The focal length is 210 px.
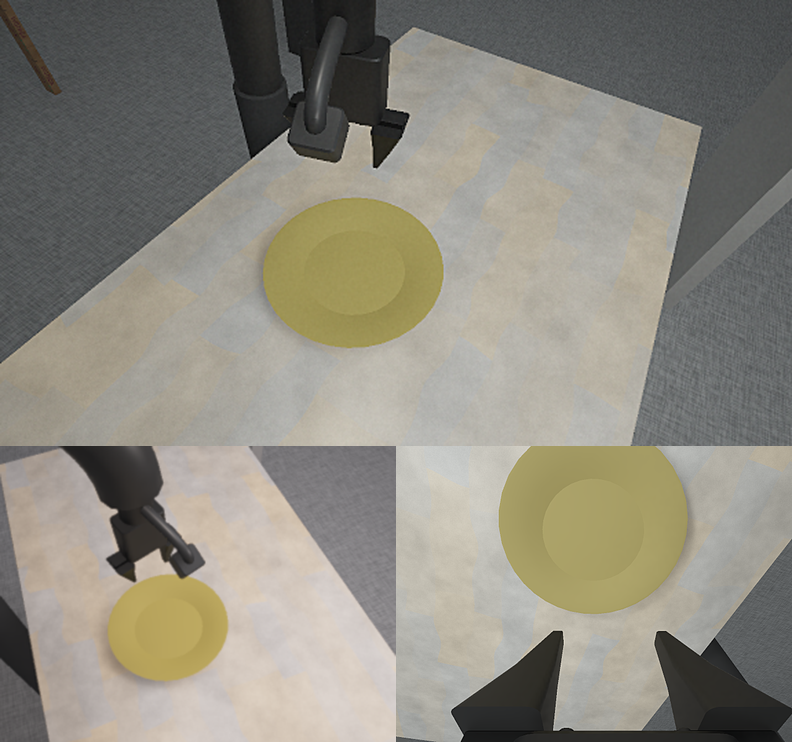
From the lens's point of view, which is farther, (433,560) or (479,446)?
(433,560)

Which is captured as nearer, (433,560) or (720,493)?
(720,493)

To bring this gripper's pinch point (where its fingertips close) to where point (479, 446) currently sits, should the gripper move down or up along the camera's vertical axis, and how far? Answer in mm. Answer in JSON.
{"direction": "up", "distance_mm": 176}

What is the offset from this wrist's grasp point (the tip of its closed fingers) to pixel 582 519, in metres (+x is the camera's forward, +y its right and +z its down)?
(0.137, -0.022, -0.113)

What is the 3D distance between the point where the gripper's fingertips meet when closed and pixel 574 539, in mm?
178

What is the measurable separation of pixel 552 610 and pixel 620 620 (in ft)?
0.349

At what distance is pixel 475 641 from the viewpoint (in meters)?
0.356

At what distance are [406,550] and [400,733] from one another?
0.486 metres

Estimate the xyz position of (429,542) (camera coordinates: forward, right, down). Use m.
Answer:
(0.272, -0.208, -0.065)

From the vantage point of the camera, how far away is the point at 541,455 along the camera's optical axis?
0.698 feet

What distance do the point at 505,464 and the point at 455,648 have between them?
11.87 inches

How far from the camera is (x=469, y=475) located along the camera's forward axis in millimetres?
235

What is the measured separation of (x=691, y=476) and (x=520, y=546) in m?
0.212

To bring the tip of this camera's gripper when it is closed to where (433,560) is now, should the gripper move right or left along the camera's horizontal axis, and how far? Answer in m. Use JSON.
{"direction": "left", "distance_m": 0.222}

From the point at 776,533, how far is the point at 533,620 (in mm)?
350

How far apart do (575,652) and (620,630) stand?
9.0 centimetres

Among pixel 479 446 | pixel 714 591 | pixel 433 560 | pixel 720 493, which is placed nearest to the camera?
pixel 479 446

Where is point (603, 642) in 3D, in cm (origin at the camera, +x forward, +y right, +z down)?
(35.9, 1.6, 8.0)

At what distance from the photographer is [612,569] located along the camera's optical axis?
0.289m

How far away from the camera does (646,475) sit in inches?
8.87

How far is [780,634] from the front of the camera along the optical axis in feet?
4.808

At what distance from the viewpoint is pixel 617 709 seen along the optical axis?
0.457 metres

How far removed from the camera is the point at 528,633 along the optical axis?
34.8 centimetres

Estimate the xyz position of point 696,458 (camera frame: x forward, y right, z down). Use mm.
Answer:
(228, 108, -145)

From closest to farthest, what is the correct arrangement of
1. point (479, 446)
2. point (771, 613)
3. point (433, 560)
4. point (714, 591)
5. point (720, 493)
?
point (479, 446), point (720, 493), point (433, 560), point (714, 591), point (771, 613)

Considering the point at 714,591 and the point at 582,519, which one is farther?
the point at 714,591

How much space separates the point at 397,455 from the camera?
225 millimetres
